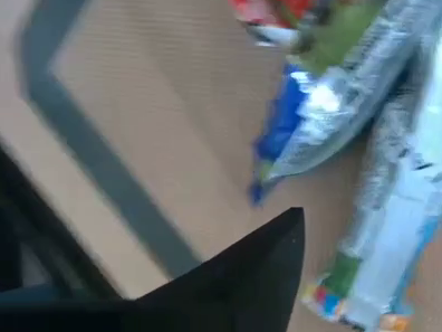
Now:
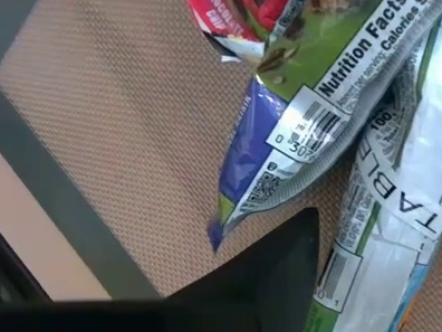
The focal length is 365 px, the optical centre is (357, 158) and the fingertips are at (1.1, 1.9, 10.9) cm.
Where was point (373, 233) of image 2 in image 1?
[389, 190]
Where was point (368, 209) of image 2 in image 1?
[385, 169]
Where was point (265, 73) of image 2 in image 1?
[297, 55]
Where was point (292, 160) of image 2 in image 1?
[321, 129]
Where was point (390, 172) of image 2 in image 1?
[403, 137]
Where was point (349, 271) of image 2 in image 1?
[368, 223]
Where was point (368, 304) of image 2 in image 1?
[384, 255]
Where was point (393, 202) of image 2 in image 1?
[407, 163]
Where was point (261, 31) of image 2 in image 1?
[294, 20]
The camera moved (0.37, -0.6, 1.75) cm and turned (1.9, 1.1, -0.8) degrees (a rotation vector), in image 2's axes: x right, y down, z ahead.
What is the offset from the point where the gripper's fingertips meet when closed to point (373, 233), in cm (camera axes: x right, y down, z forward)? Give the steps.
In image 1: (389, 190)
Lens distortion: small
Without the rotation = (389, 190) rotated by (-1.9, -1.1, 0.8) degrees = (382, 203)
Disparity in y = 203 - 233 = -30 px
Pixels from centre = 203 - 158 = 45 px
Depth = (focal length · move down - pixels from centre · move ahead) / disparity = (365 · (-0.6) - 45 · 1.75) / (-30) = (-219 - 78.75) / (-30) = -297.75 / (-30) = 9.9 cm
Right of the camera = (x - centre x) · depth / focal length = (373 - 357) · 9.9 / 365 = 0.4 cm
Down from the camera = (y - centre y) · depth / focal length = (233 - 158) · 9.9 / 365 = 2.0 cm
Offset = (right, down, depth) - fingertips = (0.4, 2.0, 9.9) - (1.1, 1.9, 10.9) = (-0.7, 0.1, -1.0) cm
Between the fingers? yes
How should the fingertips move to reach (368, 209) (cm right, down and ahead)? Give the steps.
In image 1: (385, 169)
Lens distortion: small
Without the rotation = (385, 169) rotated by (-1.9, -1.1, 0.8) degrees = (378, 181)
Disparity in y = 181 - 209 = -28 px
Pixels from centre = 181 - 158 = 23 px
Depth = (focal length · move down - pixels from centre · move ahead) / disparity = (365 · (-0.6) - 23 · 1.75) / (-28) = (-219 - 40.25) / (-28) = -259.25 / (-28) = 9.3 cm
Right of the camera = (x - centre x) · depth / focal length = (368 - 357) · 9.3 / 365 = 0.3 cm
Down from the camera = (y - centre y) · depth / focal length = (209 - 158) · 9.3 / 365 = 1.3 cm
Offset = (right, down, depth) - fingertips = (0.3, 1.3, 9.3) - (1.1, 1.9, 10.9) = (-0.8, -0.6, -1.6) cm
Between the fingers? maybe
